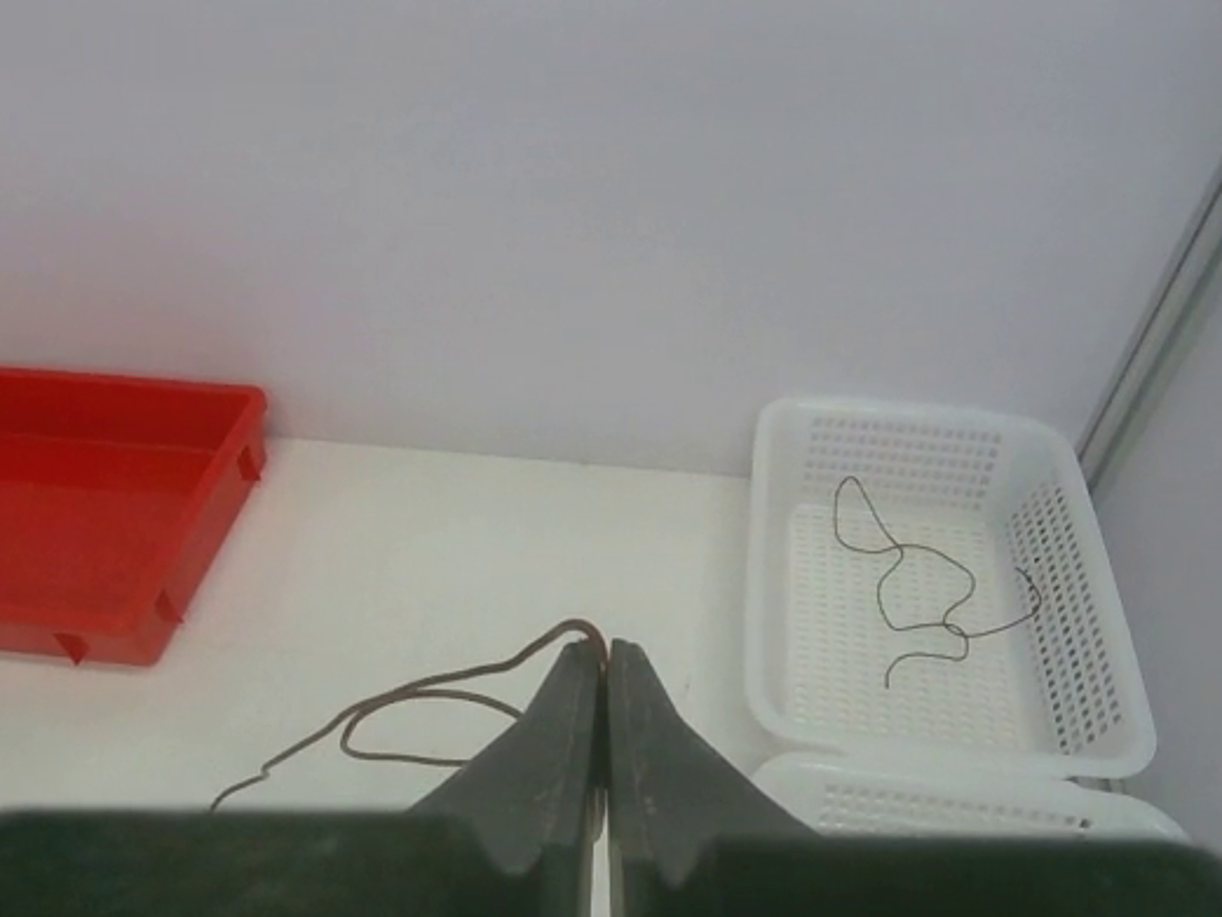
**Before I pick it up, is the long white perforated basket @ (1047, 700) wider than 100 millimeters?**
yes

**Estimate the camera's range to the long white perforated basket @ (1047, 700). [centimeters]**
It's roughly 71.5 centimeters from the lens.

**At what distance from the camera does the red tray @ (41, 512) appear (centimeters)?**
Maybe 86.2 centimeters.

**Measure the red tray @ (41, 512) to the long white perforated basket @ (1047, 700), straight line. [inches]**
Looks like 35.9 inches.

